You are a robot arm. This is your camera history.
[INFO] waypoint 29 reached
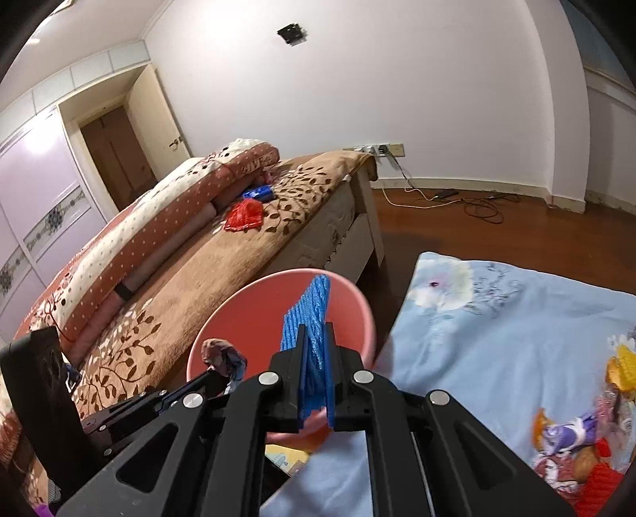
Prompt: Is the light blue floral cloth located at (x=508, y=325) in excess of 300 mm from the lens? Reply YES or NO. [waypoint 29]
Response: NO

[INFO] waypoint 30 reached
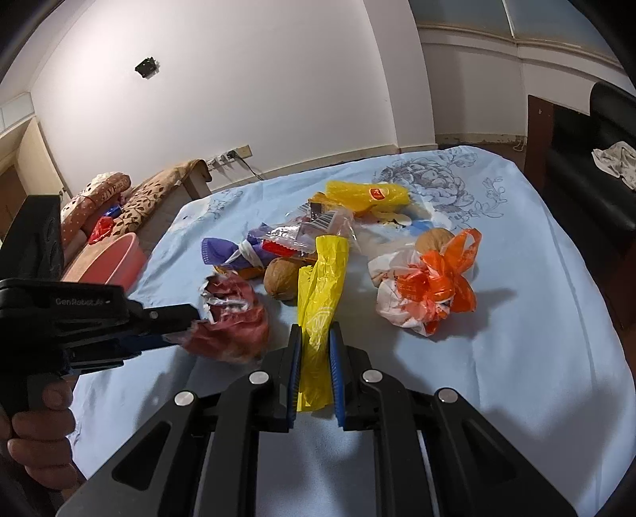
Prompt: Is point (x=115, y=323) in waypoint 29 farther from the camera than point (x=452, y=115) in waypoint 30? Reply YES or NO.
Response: NO

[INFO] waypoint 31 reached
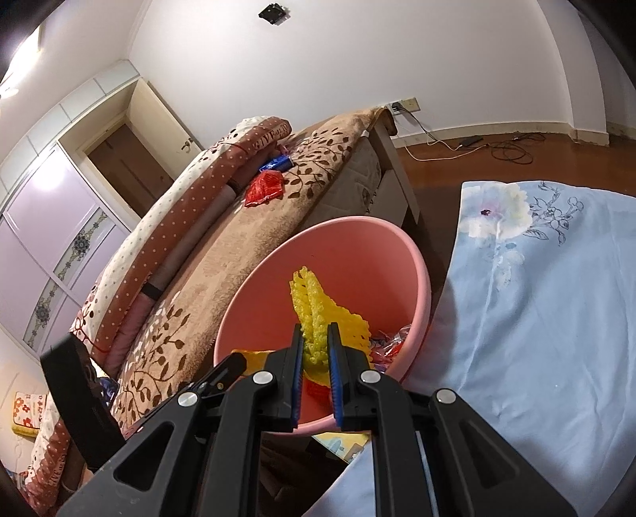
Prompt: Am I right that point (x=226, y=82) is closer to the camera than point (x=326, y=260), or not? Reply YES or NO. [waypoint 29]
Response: NO

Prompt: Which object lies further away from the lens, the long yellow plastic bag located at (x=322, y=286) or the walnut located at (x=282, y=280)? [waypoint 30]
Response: walnut

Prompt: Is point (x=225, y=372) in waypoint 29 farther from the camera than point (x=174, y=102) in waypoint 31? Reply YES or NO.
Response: NO

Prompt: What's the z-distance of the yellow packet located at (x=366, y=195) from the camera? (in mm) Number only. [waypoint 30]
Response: 212

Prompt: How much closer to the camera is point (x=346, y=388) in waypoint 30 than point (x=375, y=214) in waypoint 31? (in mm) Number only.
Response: 617

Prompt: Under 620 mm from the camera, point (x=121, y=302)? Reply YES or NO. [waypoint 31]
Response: YES

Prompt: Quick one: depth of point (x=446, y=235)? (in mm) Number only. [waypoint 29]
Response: 1083

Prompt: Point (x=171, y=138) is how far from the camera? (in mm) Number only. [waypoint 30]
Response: 1430

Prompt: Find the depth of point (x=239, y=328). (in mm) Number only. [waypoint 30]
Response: 149

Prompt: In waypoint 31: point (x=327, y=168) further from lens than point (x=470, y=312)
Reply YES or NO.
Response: YES

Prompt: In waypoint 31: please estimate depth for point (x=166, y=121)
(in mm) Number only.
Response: 2002

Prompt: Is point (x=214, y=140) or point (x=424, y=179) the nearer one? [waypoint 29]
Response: point (x=424, y=179)

